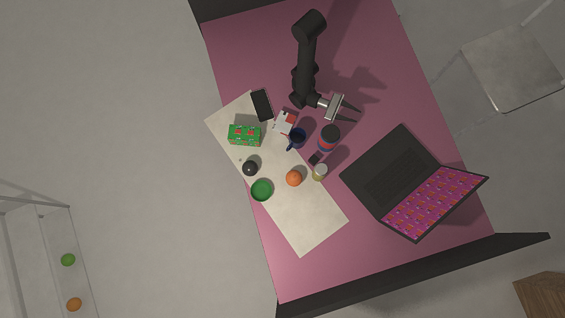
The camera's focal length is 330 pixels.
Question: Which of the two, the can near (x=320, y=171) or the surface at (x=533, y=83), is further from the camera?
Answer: surface at (x=533, y=83)

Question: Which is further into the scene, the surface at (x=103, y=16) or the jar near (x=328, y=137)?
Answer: surface at (x=103, y=16)

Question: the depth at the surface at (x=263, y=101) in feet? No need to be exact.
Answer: 5

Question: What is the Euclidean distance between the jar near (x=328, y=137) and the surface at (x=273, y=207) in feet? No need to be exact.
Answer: 1

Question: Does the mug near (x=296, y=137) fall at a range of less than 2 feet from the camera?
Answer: no

